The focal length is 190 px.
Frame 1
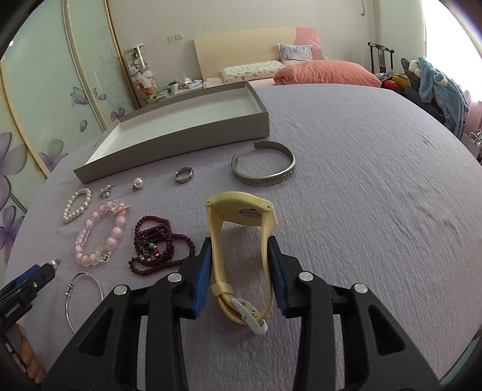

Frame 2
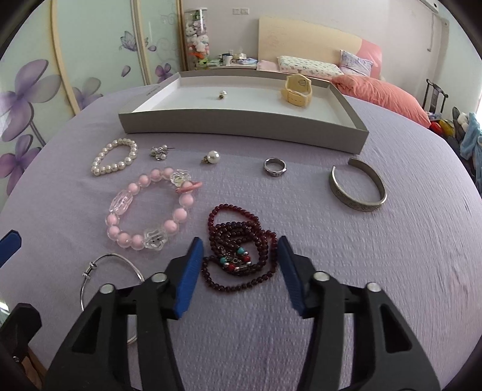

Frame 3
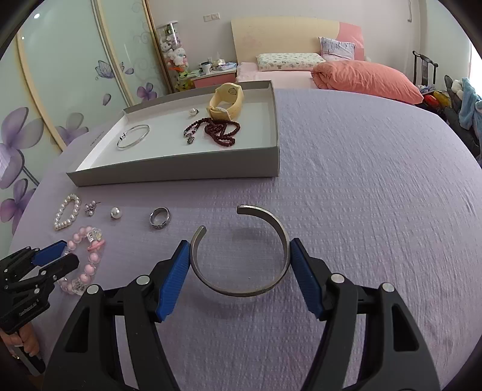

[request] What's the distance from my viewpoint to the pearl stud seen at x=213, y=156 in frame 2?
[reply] ~172 millimetres.
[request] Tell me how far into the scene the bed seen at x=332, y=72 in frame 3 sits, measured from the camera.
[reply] ~755 millimetres.
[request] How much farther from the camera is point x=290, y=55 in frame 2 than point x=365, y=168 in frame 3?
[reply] 1366 millimetres.
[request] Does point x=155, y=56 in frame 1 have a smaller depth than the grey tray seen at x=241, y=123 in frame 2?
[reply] No.
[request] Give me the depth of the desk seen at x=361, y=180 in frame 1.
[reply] ~155 millimetres.
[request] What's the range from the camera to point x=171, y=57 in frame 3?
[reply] ~1464 millimetres.
